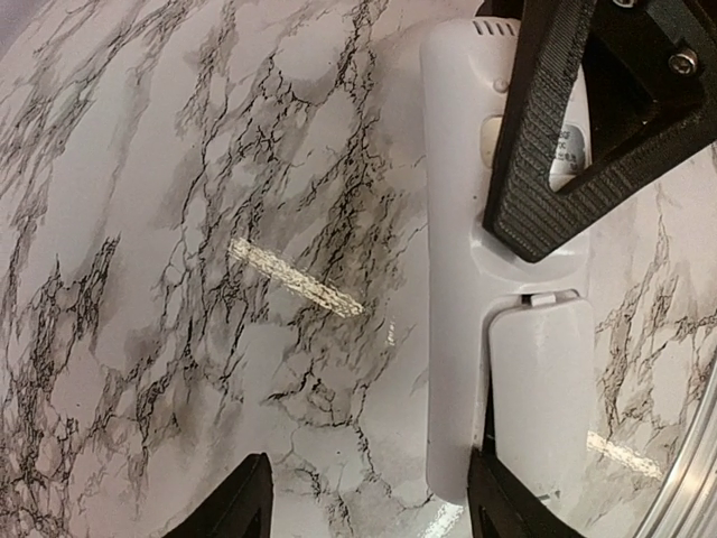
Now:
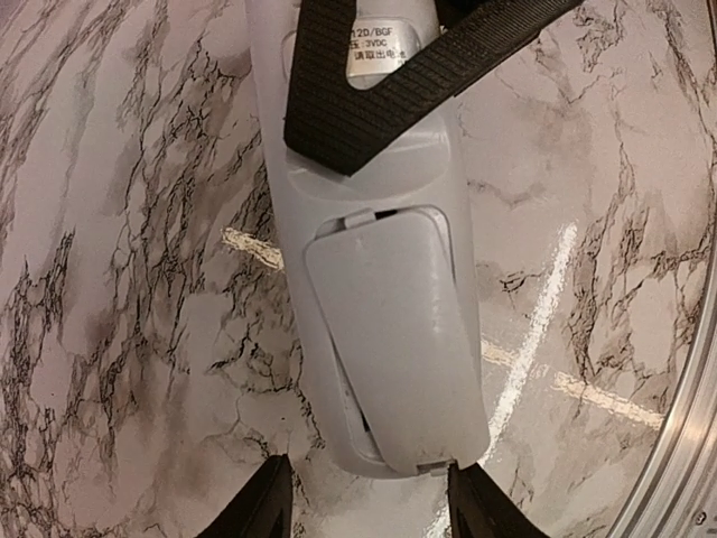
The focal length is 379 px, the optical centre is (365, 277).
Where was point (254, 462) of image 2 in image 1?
[303, 492]
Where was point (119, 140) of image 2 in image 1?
[177, 149]
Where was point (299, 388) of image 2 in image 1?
[358, 424]
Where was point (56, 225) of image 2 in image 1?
[97, 229]
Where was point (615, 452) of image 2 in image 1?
[629, 492]
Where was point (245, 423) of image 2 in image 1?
[299, 454]
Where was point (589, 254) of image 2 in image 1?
[626, 317]
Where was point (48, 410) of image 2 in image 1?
[71, 421]
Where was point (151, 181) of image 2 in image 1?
[214, 198]
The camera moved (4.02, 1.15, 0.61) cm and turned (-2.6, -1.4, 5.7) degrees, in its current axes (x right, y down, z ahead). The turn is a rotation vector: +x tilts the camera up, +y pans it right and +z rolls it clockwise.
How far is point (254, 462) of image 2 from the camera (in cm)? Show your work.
In image 1: (303, 492)
Lens distortion: too large to triangulate
Depth ~ 17.5 cm
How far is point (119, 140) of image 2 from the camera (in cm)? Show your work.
In image 1: (177, 149)
Lens distortion: too large to triangulate
Depth ~ 19.7 cm
